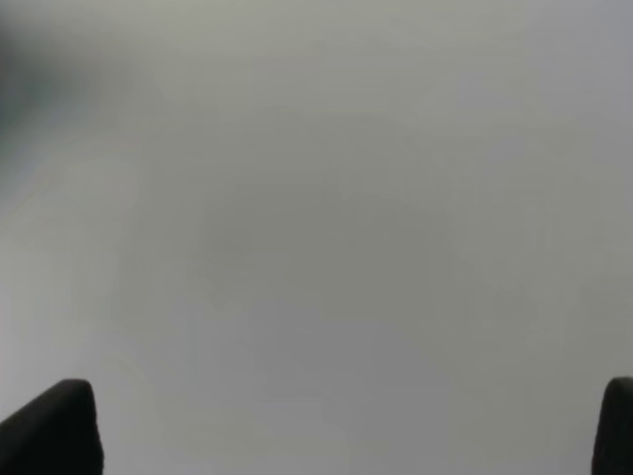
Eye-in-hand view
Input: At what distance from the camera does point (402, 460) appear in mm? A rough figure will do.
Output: 300 millimetres.
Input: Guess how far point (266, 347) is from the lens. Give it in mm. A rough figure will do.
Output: 303 millimetres.
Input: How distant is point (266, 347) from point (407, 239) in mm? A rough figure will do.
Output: 85 millimetres.
